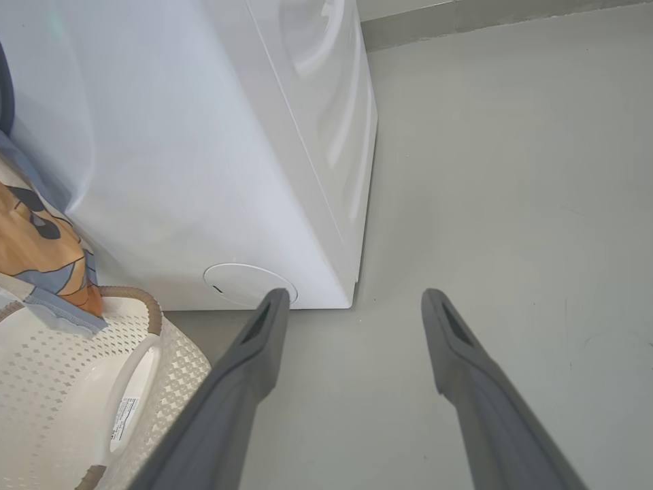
> Work out how far pixel x=648, y=128 is from the camera's viewpoint.
Measured from the camera, pixel x=648, y=128 is 42.4 cm away.
> Please verify whether the lens is less than 25 cm from pixel x=346, y=171. Answer yes or no.
no
> So how far is pixel x=346, y=171 from pixel x=259, y=124?
A string stretched from pixel x=346, y=171 to pixel x=259, y=124 would measure 18.5 cm.
> Which sits closer to the camera, pixel x=581, y=337 or pixel x=259, y=124, in this frame?
Of pixel x=581, y=337 and pixel x=259, y=124, nearest the camera position is pixel x=259, y=124.
> Depth of pixel x=338, y=87 from the viewer?
Judging by eye, pixel x=338, y=87 is 37.2 cm from the camera.
> What is the depth value of pixel x=181, y=339?
The z-distance from the camera to pixel x=181, y=339 is 37.1 cm.
> In the actual world, pixel x=648, y=128 is how far from pixel x=612, y=209?
The vector from pixel x=648, y=128 to pixel x=612, y=209 has a length of 16.4 cm.
> How far back from the lens is pixel x=612, y=209?
Pixel x=612, y=209 is at a depth of 37.7 cm.
